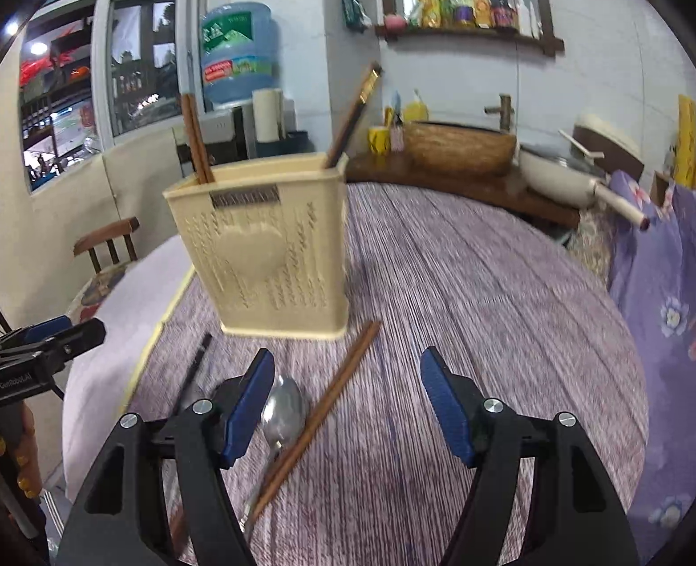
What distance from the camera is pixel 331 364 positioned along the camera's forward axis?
23.1 centimetres

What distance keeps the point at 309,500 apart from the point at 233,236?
7.67 inches

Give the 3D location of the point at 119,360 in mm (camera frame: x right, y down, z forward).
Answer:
(-263, 90, 225)

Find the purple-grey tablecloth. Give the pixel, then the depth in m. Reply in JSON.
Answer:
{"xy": [458, 283], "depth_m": 0.312}

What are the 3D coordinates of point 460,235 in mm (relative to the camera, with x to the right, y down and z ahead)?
(181, -75, 409)

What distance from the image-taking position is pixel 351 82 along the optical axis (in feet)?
2.667

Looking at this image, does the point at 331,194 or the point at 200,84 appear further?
the point at 200,84

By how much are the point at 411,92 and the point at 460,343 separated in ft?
3.668

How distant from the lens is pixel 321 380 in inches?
8.59

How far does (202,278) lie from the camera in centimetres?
22.1

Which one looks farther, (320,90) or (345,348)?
(320,90)

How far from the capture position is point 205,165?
0.214 metres

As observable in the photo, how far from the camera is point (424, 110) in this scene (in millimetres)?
931

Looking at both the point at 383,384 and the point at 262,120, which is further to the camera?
the point at 262,120

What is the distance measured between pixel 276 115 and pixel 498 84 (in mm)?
842

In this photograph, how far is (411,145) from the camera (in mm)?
738

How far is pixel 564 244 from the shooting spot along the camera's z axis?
0.564 m

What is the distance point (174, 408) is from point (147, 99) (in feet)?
3.666
